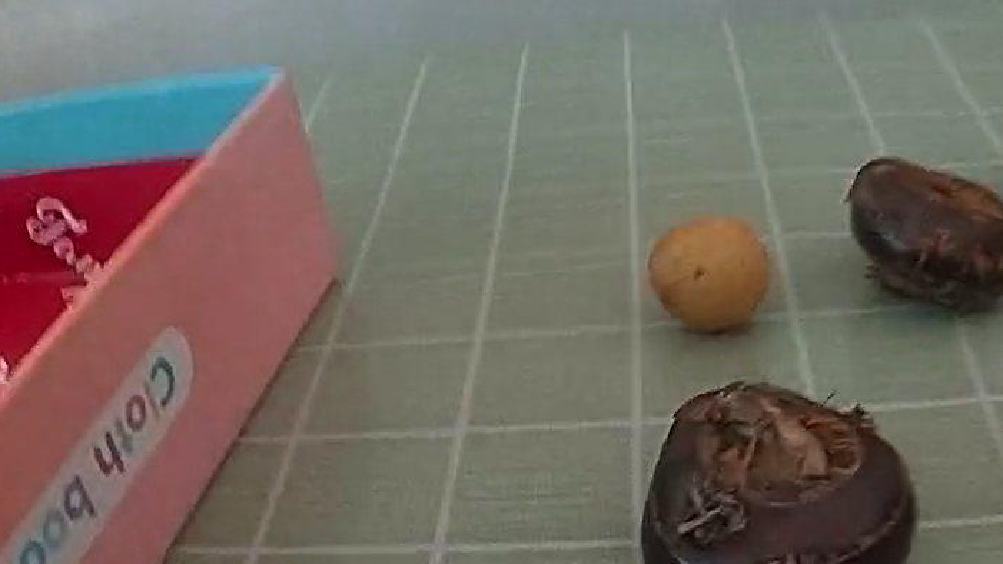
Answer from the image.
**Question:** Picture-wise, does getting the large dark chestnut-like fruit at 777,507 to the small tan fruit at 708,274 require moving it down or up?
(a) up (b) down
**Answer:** a

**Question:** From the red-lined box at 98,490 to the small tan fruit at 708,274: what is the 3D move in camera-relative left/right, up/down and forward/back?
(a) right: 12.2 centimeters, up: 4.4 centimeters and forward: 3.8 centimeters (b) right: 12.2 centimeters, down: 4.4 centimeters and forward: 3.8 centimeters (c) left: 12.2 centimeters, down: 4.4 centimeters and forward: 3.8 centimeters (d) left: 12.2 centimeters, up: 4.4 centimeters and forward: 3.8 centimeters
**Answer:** a

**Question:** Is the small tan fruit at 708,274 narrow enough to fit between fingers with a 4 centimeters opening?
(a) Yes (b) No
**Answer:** a

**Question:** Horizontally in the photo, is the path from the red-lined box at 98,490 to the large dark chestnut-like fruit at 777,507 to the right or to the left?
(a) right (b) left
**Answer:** a

